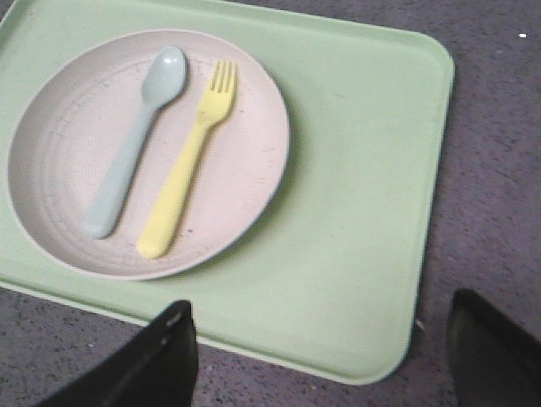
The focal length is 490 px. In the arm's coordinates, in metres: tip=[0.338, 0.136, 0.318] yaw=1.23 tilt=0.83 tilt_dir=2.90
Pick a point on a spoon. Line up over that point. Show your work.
Spoon: at (164, 82)
Spot straight below the gripper: (366, 402)
Offset right in the picture ≈ -0.143 m
Offset up in the picture ≈ 0.229 m
Picture right, in the arm's axes = (cos(yaw), sin(yaw)) = (cos(1.23), sin(1.23)) = (0.334, 0.942)
Picture up, in the arm's axes = (-sin(yaw), cos(yaw)) = (-0.942, 0.334)
Move = offset right × picture right + offset up × picture up = -0.143 × (0.334, 0.942) + 0.229 × (-0.942, 0.334) = (-0.263, -0.058) m
Goal = tip + move = (0.338, 0.136) + (-0.263, -0.058) = (0.075, 0.078) m
Distance to move = √((-0.263)² + (-0.058)²) = 0.269 m
Already lined up (within 0.02 m)? 0.269 ≥ 0.02, so no
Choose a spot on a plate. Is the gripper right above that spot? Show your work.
Plate: at (72, 128)
Spot straight below the gripper: (366, 402)
Offset right in the picture ≈ -0.211 m
Offset up in the picture ≈ 0.195 m
Picture right, in the arm's axes = (cos(yaw), sin(yaw)) = (cos(1.23), sin(1.23)) = (0.334, 0.942)
Picture up, in the arm's axes = (-sin(yaw), cos(yaw)) = (-0.942, 0.334)
Move = offset right × picture right + offset up × picture up = -0.211 × (0.334, 0.942) + 0.195 × (-0.942, 0.334) = (-0.254, -0.134) m
Goal = tip + move = (0.338, 0.136) + (-0.254, -0.134) = (0.084, 0.002) m
Distance to move = √((-0.254)² + (-0.134)²) = 0.287 m
Lined up (within 0.02 m)? 0.287 ≥ 0.02, so no
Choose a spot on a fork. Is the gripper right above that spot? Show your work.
Fork: at (217, 98)
Spot straight below the gripper: (366, 402)
Offset right in the picture ≈ -0.102 m
Offset up in the picture ≈ 0.215 m
Picture right, in the arm's axes = (cos(yaw), sin(yaw)) = (cos(1.23), sin(1.23)) = (0.334, 0.942)
Picture up, in the arm's axes = (-sin(yaw), cos(yaw)) = (-0.942, 0.334)
Move = offset right × picture right + offset up × picture up = -0.102 × (0.334, 0.942) + 0.215 × (-0.942, 0.334) = (-0.237, -0.024) m
Goal = tip + move = (0.338, 0.136) + (-0.237, -0.024) = (0.101, 0.112) m
Distance to move = √((-0.237)² + (-0.024)²) = 0.238 m
Lined up (within 0.02 m)? 0.238 ≥ 0.02, so no
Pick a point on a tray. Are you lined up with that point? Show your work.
Tray: at (314, 293)
Spot straight below the gripper: (366, 402)
Offset right in the picture ≈ -0.030 m
Offset up in the picture ≈ 0.065 m
Picture right, in the arm's axes = (cos(yaw), sin(yaw)) = (cos(1.23), sin(1.23)) = (0.334, 0.942)
Picture up, in the arm's axes = (-sin(yaw), cos(yaw)) = (-0.942, 0.334)
Move = offset right × picture right + offset up × picture up = -0.030 × (0.334, 0.942) + 0.065 × (-0.942, 0.334) = (-0.071, -0.007) m
Goal = tip + move = (0.338, 0.136) + (-0.071, -0.007) = (0.267, 0.129) m
Distance to move = √((-0.071)² + (-0.007)²) = 0.071 m
Lined up (within 0.02 m)? 0.071 ≥ 0.02, so no
